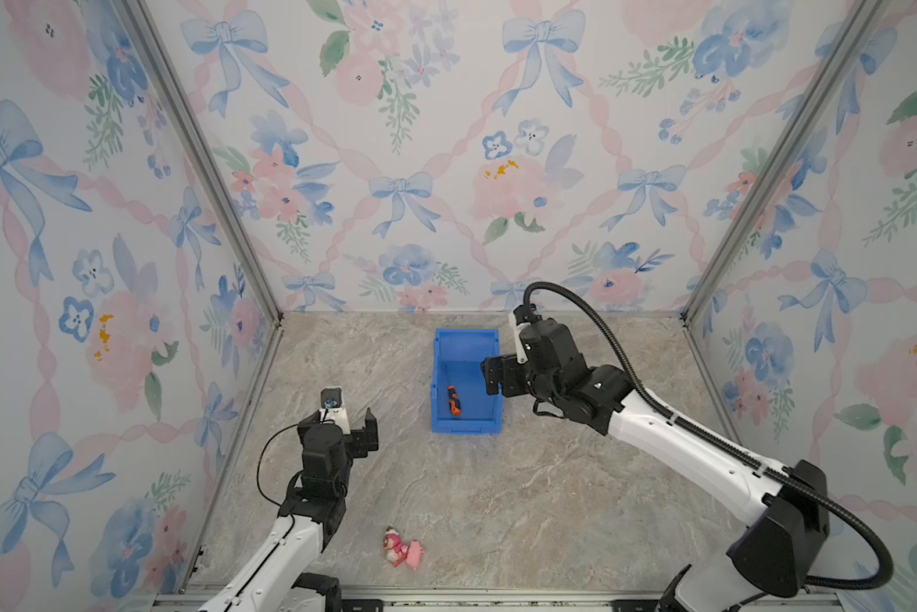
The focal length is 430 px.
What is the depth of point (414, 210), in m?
1.02
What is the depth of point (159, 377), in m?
0.78
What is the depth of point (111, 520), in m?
0.67
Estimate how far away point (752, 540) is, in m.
0.44
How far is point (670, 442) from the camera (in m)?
0.49
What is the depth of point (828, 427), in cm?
80.1
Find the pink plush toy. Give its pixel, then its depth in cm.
(399, 554), 79.9 cm
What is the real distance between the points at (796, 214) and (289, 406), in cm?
117.4
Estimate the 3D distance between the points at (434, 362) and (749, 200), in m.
0.79
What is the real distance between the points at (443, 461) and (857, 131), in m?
0.97
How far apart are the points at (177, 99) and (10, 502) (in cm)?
70.8
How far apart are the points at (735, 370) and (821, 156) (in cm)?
48.3
